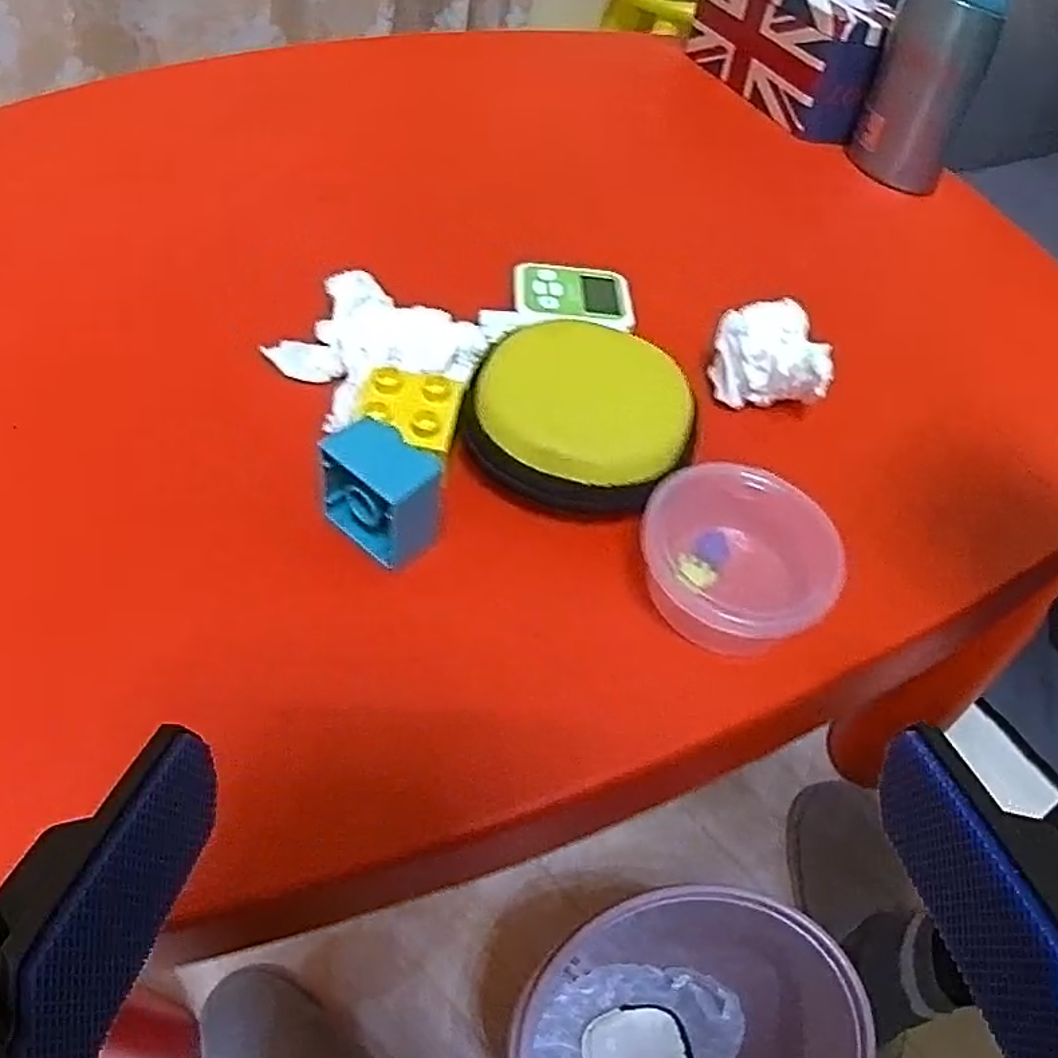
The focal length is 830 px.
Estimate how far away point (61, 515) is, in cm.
23.0
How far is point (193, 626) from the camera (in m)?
0.215
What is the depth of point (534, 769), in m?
0.206
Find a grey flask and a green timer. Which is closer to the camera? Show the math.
Grey flask: pixel (928, 73), depth ≈ 42.0 cm
Green timer: pixel (573, 294), depth ≈ 32.9 cm
Comparison: 32.9 < 42.0
Closer to the camera: green timer
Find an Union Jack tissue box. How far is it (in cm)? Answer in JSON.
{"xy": [774, 39], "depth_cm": 48.7}
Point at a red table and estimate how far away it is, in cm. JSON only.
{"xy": [3, 408], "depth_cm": 25.4}
